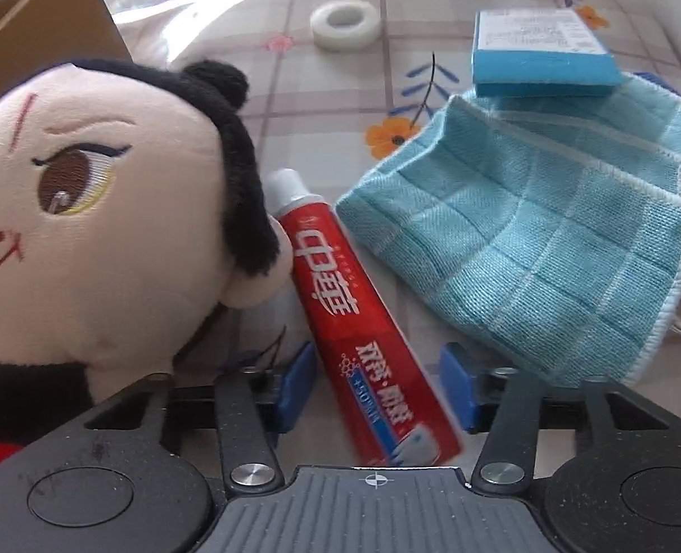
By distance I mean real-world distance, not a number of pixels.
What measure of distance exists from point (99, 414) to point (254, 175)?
8.3 centimetres

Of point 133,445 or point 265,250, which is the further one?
point 265,250

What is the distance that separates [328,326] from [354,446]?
4.5 centimetres

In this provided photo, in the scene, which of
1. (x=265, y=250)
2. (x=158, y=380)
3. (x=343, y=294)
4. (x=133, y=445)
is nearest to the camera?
(x=133, y=445)

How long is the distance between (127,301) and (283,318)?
0.084 m

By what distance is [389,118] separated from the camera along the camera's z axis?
0.218m

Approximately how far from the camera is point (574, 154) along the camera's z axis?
0.149m

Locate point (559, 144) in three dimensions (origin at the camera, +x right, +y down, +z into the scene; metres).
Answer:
(0.092, -0.056, 0.155)

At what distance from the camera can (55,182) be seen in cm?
9.2

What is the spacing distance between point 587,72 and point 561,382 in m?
0.128

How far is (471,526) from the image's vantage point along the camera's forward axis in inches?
1.91

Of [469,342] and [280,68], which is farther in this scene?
[280,68]

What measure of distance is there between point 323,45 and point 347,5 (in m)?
0.039

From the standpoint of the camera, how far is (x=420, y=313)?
170mm

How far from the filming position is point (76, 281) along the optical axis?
0.088 metres

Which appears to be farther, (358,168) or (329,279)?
(358,168)

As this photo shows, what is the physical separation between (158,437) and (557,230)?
151 mm

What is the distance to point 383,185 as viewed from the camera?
17.7 centimetres

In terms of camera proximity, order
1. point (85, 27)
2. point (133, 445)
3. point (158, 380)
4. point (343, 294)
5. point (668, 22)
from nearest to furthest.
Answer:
point (133, 445), point (158, 380), point (343, 294), point (85, 27), point (668, 22)

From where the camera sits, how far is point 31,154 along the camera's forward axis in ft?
0.306

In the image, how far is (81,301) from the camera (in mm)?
90

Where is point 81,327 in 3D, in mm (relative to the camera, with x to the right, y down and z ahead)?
(-66, 14, 92)

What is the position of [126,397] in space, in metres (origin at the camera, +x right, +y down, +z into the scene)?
(-0.048, 0.027, 0.083)
